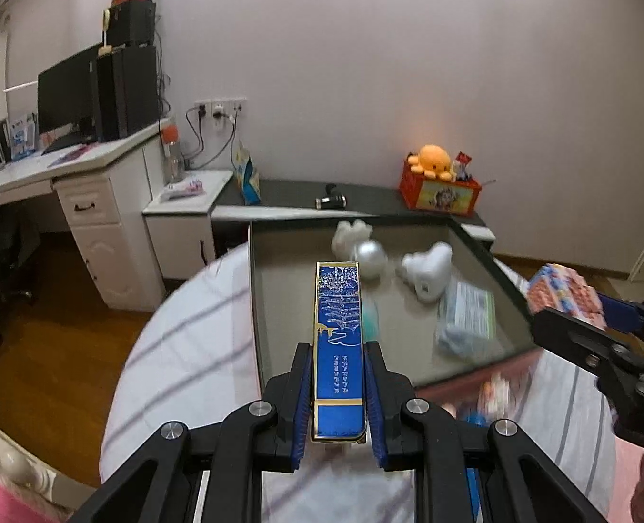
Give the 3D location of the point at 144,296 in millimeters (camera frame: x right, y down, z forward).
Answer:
(-762, 142, 1089)

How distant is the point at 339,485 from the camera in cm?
16.9

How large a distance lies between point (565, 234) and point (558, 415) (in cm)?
195.1

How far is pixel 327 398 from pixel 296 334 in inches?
7.11

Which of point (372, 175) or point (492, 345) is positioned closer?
point (492, 345)

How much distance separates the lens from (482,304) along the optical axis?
11.15 inches

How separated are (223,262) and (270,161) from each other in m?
1.04

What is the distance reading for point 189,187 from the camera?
1.08 m

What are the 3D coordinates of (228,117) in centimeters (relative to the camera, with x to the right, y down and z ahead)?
(-41.3, -63.4, 114.1)

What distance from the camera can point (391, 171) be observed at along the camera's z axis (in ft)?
4.33

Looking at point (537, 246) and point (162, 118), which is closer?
point (162, 118)

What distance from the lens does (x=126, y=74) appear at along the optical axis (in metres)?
0.74

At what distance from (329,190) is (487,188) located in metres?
0.86

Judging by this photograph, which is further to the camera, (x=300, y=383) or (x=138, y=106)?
(x=138, y=106)

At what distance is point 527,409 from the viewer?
21.2 cm

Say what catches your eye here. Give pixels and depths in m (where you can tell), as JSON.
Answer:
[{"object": "grey tray", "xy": [265, 315]}, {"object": "silver ball", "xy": [372, 258], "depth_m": 0.326}, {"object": "low dark shelf", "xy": [369, 194], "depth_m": 1.280}, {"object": "white desk", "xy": [79, 163]}, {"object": "clear packet", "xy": [467, 317]}]

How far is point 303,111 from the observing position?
1149 mm

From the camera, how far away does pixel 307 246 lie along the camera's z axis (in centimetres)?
36.4
